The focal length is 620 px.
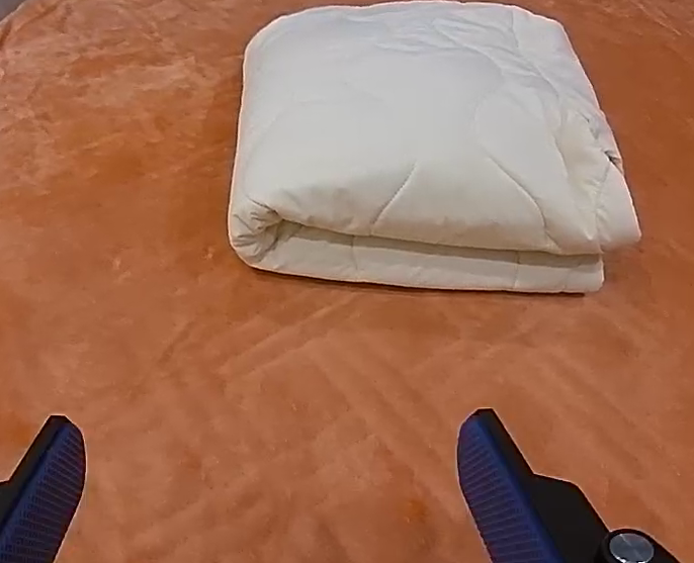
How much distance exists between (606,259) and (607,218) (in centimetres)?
8.8

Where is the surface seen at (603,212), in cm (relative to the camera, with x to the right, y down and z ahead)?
(15.6, -4.0, 35.6)

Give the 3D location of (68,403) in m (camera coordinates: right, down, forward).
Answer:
(-0.160, 0.072, 0.334)

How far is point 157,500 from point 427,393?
16.0 centimetres

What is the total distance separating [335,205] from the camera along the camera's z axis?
1.191 ft

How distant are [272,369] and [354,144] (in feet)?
0.464

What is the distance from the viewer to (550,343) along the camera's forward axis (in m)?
0.381

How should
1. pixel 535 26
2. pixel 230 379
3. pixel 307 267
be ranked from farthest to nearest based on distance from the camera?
pixel 535 26 → pixel 307 267 → pixel 230 379

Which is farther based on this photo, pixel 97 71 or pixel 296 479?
pixel 97 71

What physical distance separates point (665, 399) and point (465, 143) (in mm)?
202

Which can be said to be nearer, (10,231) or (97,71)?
(10,231)

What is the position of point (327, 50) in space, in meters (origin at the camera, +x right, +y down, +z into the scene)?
(-0.012, -0.171, 0.443)

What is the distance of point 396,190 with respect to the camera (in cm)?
35.8

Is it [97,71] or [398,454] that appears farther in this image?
[97,71]

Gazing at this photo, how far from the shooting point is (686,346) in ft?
1.251

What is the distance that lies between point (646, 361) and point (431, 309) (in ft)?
0.484

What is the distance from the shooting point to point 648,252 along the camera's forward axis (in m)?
0.444

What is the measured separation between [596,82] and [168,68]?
459mm

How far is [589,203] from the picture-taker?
0.357 metres

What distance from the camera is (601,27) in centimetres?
73.3

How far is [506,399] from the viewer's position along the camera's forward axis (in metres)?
0.353

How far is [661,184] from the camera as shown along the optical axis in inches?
19.84

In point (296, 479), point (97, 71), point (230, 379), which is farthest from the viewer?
point (97, 71)
